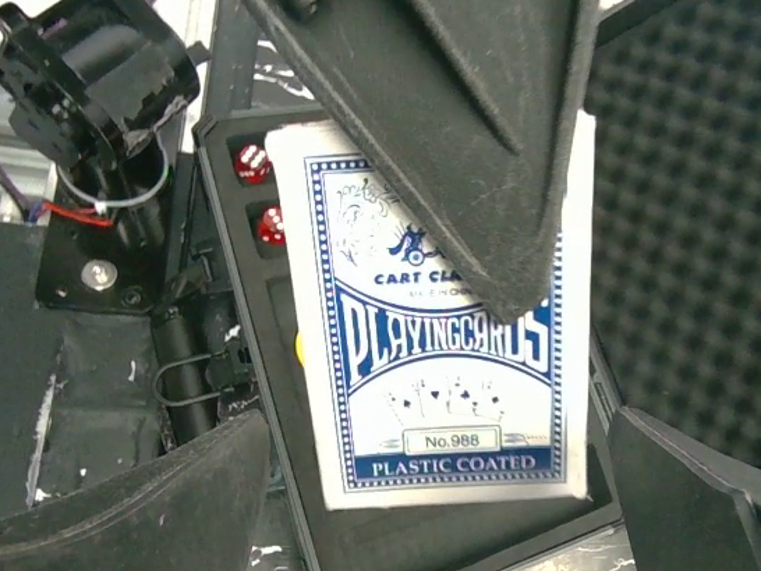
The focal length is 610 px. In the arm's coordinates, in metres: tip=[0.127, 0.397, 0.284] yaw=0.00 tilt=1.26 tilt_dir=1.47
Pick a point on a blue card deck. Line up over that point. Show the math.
Blue card deck: at (442, 350)
Going straight down, the gripper lands at: (441, 417)
Error right in the image ≈ -0.004 m
Error up in the image ≈ 0.011 m
Image right, in the arm's axes = (cos(yaw), sin(yaw)) = (cos(0.00), sin(0.00)) = (1.000, 0.000)
Image up, in the arm's axes = (-sin(yaw), cos(yaw)) = (0.000, 1.000)
Move = error right × image right + error up × image up = -0.004 × (1.000, 0.000) + 0.011 × (0.000, 1.000) = (-0.004, 0.011) m
Target = tip + move = (0.127, 0.397) + (-0.004, 0.011) = (0.123, 0.408) m
Length of the move = √((-0.004)² + 0.011²) = 0.012 m
Lined up already (within 0.02 m)? 0.012 < 0.02, so yes
